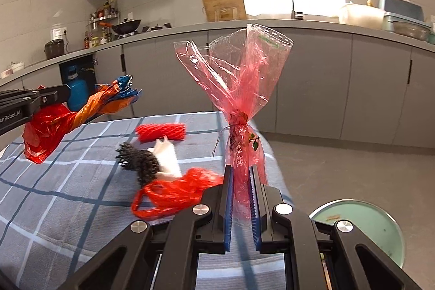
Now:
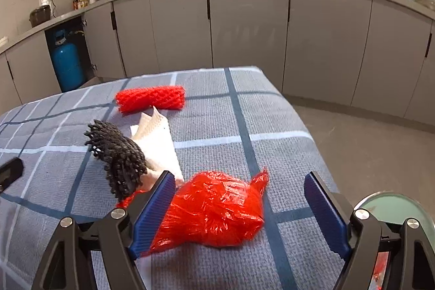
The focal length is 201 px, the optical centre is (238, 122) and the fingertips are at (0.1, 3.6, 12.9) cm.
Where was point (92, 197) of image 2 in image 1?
[120, 190]
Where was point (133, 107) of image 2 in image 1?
[149, 137]
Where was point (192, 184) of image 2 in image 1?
[186, 174]
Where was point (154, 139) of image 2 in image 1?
[164, 156]
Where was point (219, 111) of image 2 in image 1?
[210, 141]
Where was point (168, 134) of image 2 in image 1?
[173, 154]
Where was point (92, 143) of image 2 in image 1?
[121, 157]
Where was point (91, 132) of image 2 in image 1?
[121, 150]
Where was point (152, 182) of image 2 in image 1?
[163, 178]
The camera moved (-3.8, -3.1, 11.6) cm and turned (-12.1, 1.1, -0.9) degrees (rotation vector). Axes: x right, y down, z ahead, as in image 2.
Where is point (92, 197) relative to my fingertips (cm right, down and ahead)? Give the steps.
Match in image 1: (120, 190)
Lens distortion: large, but it mostly cancels out here
With the camera's turn undone = (120, 190) rotated by (12.1, -1.1, 0.9) degrees = (120, 144)
Disparity in y = 144 - 197 = -53 px
Pixels from centre = 144 - 122 = 22 px
Depth = (focal length * move down - pixels from centre * move ahead) / disparity = (201 * (-3.1) - 22 * 11.6) / (-53) = (-623.1 - 255.2) / (-53) = -878.3 / (-53) = 16.6 cm
Right of the camera: about -16.1 cm
Down from the camera: about 8.3 cm
From the fingertips = (right, down, depth) - fingertips = (-16.1, 8.3, 16.6) - (0.1, 3.6, 12.9) = (-16.2, 4.7, 3.7) cm
Between the fingers? no
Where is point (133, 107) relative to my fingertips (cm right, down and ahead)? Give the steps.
Match in image 1: (149, 137)
Lens distortion: too large to triangulate
Estimated depth: about 27.0 cm
Right of the camera: about -15.7 cm
Down from the camera: about -2.2 cm
From the fingertips = (right, down, depth) - fingertips = (-15.7, -2.2, 27.0) - (0.1, 3.6, 12.9) = (-15.8, -5.8, 14.1) cm
Between the fingers? no
